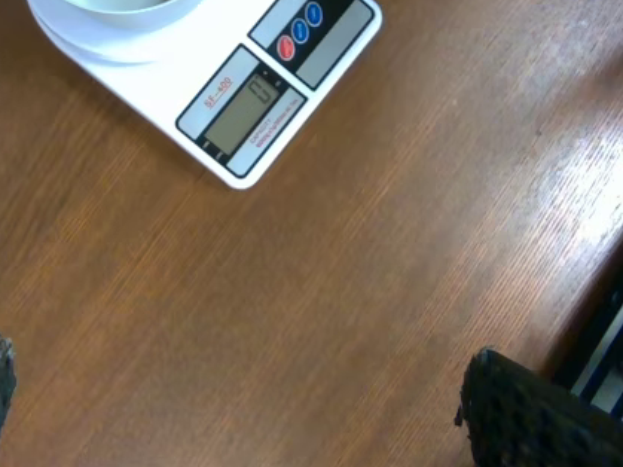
Q: How far past the fingertips, in the pointing direction, is the scale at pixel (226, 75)? Answer in a sentence.
A: Along the gripper's pointing direction, the scale lies ahead of the fingertips by 23.5 cm.
Q: Report the depth value at the red button. Answer in a sentence.
A: The distance from the camera to the red button comes out to 30.7 cm.
Q: What is the Euclidean distance from the gripper fingertips to the display? Tell me briefly.
A: The display sits 23.0 cm from the gripper's fingertips.
Q: On which side, left or right, of the fingers is the scale? Answer in a sentence.
A: With respect to the fingers, the scale is located on the left.
Q: distance left right from fingers to the red button? Answer in a sentence.
A: Seen from the wrist camera, the red button is offset from the fingertips by 2.6 cm right.
